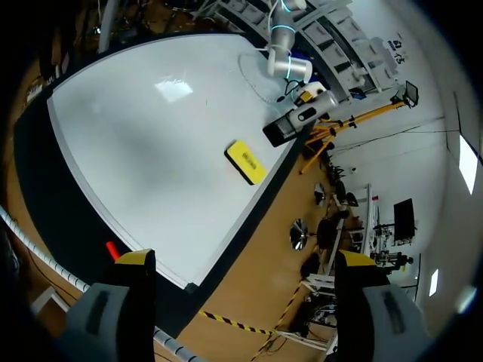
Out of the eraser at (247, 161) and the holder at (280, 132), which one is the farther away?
the holder

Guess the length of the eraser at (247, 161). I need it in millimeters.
116 millimeters

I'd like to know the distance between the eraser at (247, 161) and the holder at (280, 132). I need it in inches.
6.3 inches

